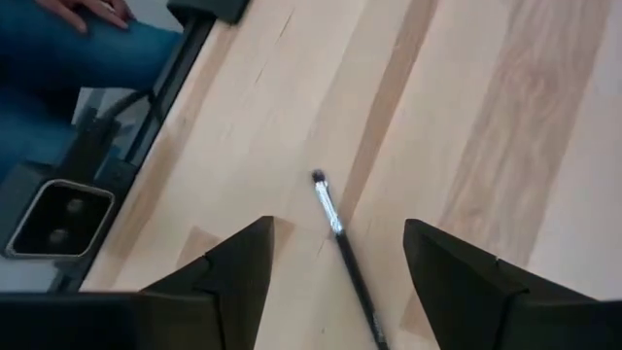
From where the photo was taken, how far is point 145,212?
0.669 ft

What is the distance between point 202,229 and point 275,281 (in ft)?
0.182

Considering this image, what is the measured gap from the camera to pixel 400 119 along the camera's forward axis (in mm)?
185

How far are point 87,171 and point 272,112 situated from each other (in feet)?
0.368

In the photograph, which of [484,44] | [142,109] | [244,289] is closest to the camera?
[244,289]

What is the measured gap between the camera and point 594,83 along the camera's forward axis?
0.169m

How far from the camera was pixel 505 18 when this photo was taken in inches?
7.35

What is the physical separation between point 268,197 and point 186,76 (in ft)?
0.359

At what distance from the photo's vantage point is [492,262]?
0.073 metres

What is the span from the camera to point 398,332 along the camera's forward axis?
161mm

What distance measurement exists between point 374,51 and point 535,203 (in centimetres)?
12.5

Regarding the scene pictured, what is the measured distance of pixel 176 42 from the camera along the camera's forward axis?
0.245 metres

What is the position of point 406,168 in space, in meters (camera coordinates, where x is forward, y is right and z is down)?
(0.178, 0.054, -0.005)

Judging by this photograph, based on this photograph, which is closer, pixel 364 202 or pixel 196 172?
pixel 364 202

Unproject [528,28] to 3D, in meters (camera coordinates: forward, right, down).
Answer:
(0.183, 0.126, -0.087)

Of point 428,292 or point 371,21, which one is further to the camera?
point 371,21

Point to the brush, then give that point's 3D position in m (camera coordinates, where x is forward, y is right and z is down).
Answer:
(342, 244), at (0.174, 0.017, 0.037)

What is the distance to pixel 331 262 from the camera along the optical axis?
175 mm
